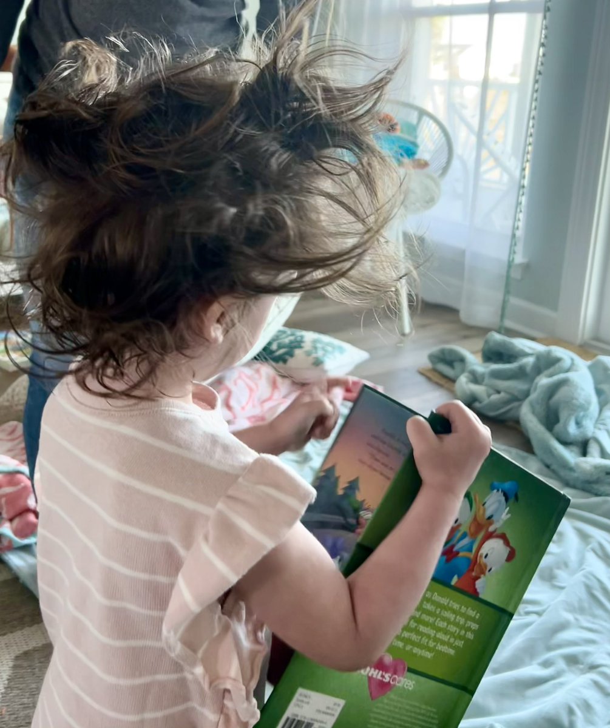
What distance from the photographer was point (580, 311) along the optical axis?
7.16ft

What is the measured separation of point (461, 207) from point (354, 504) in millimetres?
1928

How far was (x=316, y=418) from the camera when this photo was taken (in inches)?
31.2

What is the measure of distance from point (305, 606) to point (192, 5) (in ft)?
2.50

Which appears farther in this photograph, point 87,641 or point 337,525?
point 337,525

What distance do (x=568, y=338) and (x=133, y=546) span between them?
1.91m

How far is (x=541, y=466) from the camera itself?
1521 mm

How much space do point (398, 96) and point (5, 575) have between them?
1.79 metres

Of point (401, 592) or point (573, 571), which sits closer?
point (401, 592)

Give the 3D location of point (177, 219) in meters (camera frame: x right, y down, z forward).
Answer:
(-0.08, -0.09, 0.51)

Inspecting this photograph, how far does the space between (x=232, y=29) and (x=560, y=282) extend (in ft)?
4.85

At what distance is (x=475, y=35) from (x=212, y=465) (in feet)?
7.05

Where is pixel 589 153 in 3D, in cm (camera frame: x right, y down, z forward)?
(76, -56, 207)

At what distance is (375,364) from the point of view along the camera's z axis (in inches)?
81.9

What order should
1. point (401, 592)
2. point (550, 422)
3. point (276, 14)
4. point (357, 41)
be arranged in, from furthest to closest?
point (357, 41), point (550, 422), point (276, 14), point (401, 592)

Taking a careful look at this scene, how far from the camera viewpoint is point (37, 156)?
22.9 inches

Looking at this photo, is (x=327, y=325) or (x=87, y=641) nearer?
(x=87, y=641)

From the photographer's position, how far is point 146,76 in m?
0.62

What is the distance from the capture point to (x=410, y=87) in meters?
2.54

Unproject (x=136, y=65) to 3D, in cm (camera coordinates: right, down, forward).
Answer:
(-17, -30, 79)

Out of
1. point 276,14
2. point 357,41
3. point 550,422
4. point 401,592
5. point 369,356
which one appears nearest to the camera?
point 401,592

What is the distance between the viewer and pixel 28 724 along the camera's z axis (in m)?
0.95

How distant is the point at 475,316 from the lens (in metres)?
2.42
